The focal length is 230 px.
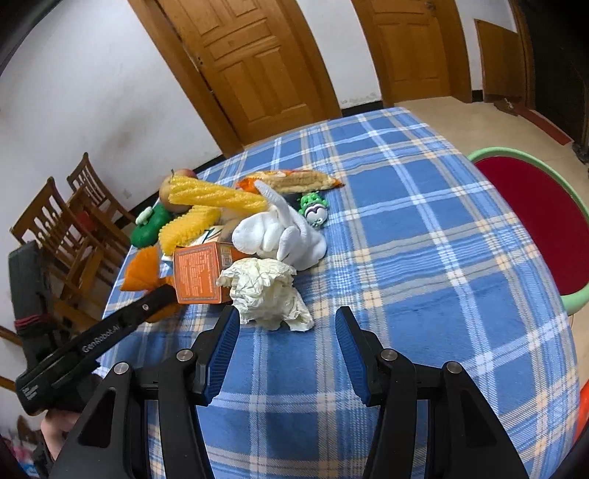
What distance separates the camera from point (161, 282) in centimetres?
18.6

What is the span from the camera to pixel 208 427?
0.126 meters

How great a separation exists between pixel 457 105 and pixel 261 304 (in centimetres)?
224.8

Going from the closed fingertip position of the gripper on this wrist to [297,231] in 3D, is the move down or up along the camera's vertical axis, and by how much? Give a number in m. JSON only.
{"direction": "up", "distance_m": 0.050}

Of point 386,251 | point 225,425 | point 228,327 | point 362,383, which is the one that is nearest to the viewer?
point 362,383

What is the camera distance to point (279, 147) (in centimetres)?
34.9

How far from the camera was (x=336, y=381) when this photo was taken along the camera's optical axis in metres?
0.124

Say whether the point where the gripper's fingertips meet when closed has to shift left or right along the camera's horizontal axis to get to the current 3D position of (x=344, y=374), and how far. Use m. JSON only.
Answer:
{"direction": "right", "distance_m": 0.033}

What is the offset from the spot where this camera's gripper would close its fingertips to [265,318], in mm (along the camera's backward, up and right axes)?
(-17, -7, -17)

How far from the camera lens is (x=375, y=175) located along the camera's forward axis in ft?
0.731

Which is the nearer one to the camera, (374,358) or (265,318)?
(374,358)

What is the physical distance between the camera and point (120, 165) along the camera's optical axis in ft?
5.104

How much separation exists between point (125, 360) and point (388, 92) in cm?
199.6

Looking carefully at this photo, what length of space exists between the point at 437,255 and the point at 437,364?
0.265ft

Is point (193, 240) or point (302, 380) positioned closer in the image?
point (302, 380)

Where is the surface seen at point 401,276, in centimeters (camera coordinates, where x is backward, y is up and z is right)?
(-14.9, -1.7, 8.0)

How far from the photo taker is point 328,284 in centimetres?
16.9

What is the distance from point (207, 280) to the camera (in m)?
0.154

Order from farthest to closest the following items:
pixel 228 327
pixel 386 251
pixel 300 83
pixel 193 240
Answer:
pixel 300 83 → pixel 193 240 → pixel 386 251 → pixel 228 327

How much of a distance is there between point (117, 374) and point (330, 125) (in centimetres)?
40.9

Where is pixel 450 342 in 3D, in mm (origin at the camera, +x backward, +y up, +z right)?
(-108, -56, 100)

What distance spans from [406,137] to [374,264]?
20.4 centimetres

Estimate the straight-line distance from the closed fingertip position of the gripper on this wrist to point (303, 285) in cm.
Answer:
5.1

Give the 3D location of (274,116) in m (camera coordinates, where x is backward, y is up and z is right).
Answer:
(-1.675, 1.136, -0.131)

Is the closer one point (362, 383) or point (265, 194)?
point (362, 383)

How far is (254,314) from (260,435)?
8.6 cm

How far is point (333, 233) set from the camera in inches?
7.79
